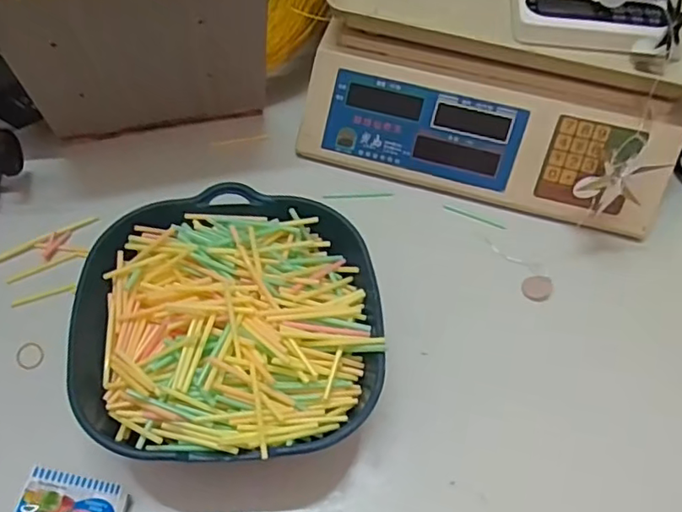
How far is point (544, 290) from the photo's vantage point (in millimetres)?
493

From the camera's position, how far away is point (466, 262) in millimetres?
510

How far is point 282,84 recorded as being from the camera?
0.585 m

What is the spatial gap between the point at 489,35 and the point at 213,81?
0.248 m

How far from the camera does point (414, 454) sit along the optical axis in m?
0.407

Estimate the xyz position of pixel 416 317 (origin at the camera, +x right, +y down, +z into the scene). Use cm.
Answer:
(6.3, 5.2, 47.6)

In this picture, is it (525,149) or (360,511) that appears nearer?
(360,511)

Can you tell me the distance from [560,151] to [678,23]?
0.130 metres

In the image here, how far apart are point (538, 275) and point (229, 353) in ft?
0.931

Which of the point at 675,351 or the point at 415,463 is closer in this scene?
the point at 415,463

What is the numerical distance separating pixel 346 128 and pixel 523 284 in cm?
21.8

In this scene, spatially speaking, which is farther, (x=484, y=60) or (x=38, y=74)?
(x=484, y=60)

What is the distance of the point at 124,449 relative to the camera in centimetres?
32.2

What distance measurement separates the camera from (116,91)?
1.645ft

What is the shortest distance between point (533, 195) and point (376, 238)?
152 millimetres

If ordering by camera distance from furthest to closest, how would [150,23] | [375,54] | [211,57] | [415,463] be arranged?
[375,54] > [211,57] > [150,23] > [415,463]

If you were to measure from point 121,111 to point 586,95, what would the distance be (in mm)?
417

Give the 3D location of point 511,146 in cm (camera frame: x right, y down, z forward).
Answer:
(15.3, -9.7, 53.3)

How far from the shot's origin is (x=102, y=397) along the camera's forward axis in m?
0.364

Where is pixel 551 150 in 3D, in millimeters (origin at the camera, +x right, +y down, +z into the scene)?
(187, -92, 528)

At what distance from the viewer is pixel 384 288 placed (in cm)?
48.6

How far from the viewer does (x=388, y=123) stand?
21.49 inches

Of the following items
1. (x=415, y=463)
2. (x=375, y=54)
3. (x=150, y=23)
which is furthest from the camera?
(x=375, y=54)
